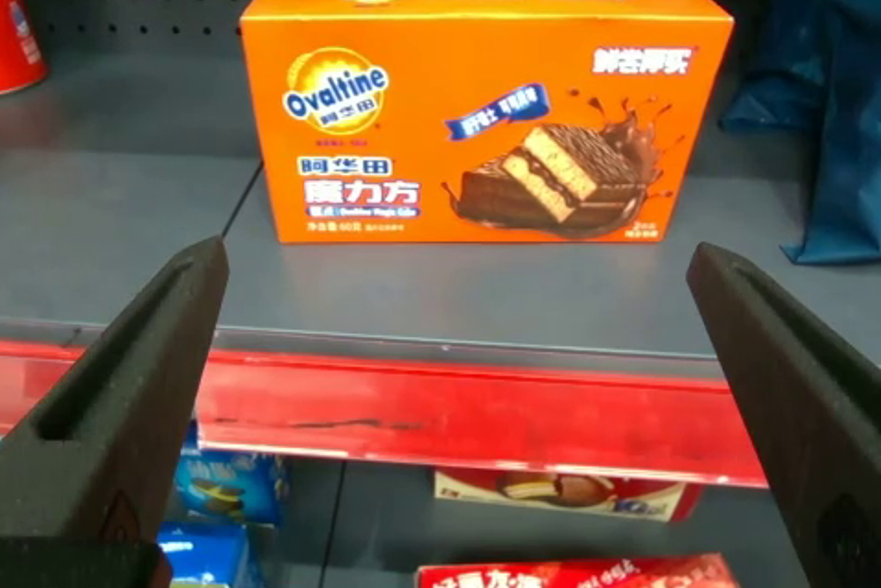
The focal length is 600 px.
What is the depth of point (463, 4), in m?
0.225
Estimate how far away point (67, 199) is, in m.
0.309
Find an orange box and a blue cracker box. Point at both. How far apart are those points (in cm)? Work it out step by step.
Orange box: at (478, 113), depth ≈ 24.5 cm
Blue cracker box: at (207, 548), depth ≈ 48.8 cm
Gap in the image plane ≈ 34.9 cm
Depth gap = 48.8 − 24.5 = 24.3 cm
Total distance = √(gap in the image plane² + depth gap²) = √(34.9² + 24.3²) = 42.5 cm
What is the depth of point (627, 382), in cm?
22.8
